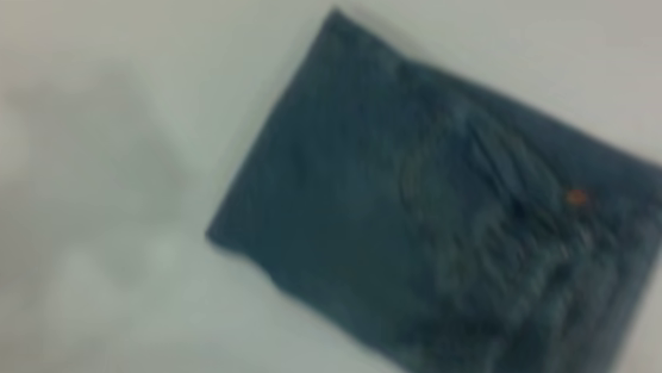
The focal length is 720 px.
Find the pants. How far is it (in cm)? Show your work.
Pixel: (436, 211)
Edge pixels: (263, 126), (627, 325)
Size in pixels = sqrt((627 - 263)**2 + (325 - 126)**2) = 415 px
Real size ~ 27.2 cm
Distance from the camera = focal length * real size / size in pixels = 720 * 27.2 / 415 = 47.2 cm
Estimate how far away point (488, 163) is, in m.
0.479
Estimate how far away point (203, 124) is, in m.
0.535
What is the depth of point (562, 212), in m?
0.469
